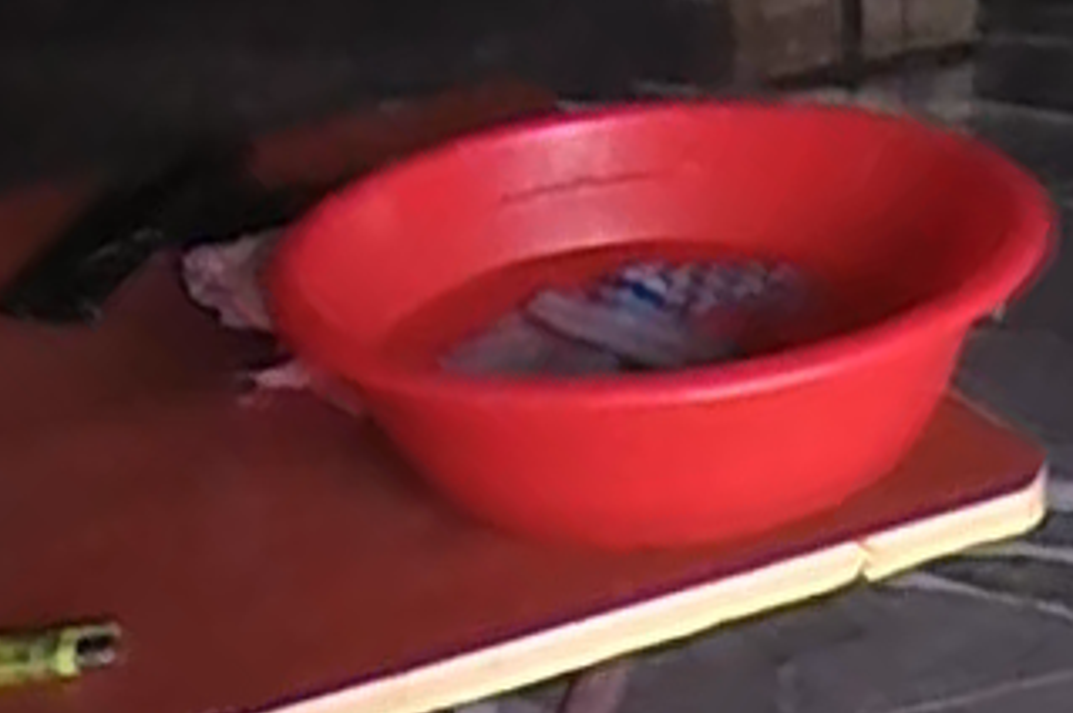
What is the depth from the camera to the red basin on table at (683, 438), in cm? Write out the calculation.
Edge pixels: (266, 268), (1047, 263)
Physical size across the view: about 31.2 cm
Size in the image = sqrt((1047 - 266)^2 + (268 - 263)^2) = 781 px
Focal length: about 1950 px
Depth = focal length * physical size / size in the image = 1950 * 31.2 / 781 = 77.9 cm
